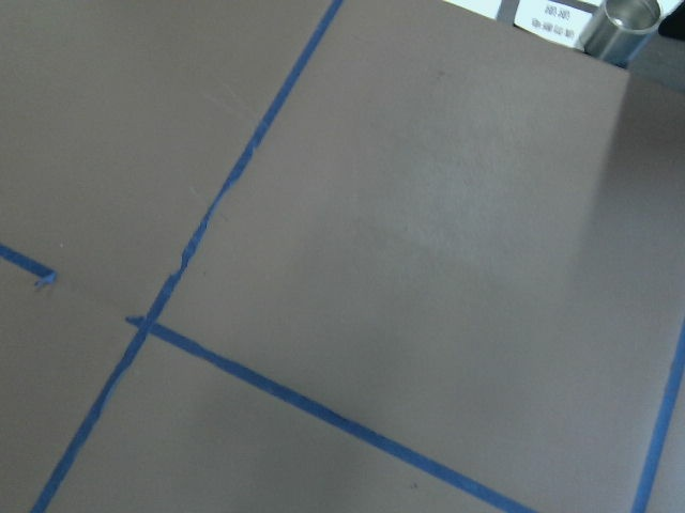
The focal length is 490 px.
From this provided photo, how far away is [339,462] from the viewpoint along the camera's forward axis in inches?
14.70

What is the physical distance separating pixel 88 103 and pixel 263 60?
0.17 meters

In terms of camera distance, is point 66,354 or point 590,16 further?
point 590,16

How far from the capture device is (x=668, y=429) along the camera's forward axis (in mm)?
386

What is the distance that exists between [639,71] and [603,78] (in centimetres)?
4.7

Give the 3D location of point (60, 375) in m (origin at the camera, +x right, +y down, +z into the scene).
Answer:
(-0.221, 0.095, 0.385)

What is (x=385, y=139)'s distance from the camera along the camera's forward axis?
0.45m

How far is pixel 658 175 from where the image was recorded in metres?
0.45

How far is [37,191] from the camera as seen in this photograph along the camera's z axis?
0.43m

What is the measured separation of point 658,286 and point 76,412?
1.581 feet

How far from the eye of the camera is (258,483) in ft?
1.21

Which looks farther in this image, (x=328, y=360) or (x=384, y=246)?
(x=384, y=246)

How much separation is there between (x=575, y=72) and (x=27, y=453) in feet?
1.88

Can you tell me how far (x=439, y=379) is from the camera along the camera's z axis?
392 millimetres

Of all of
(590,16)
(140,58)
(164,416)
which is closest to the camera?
(164,416)

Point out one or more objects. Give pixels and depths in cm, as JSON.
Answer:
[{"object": "metal can", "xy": [615, 25], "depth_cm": 47.5}]

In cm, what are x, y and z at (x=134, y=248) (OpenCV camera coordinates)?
(-17.6, -0.5, 41.6)

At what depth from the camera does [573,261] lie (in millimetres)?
422
